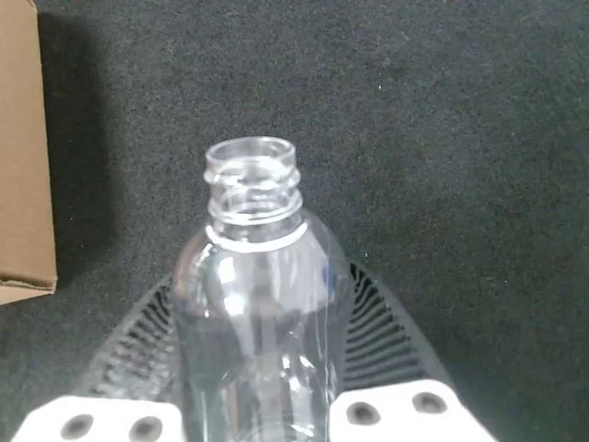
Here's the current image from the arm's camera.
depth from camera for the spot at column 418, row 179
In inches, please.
7.0 inches
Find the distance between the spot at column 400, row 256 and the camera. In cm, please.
16.9 centimeters
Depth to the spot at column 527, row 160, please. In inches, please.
6.9 inches
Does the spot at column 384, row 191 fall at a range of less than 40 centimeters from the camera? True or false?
True
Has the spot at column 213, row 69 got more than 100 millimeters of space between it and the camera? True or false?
True
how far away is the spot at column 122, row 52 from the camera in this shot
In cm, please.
20.4 centimeters
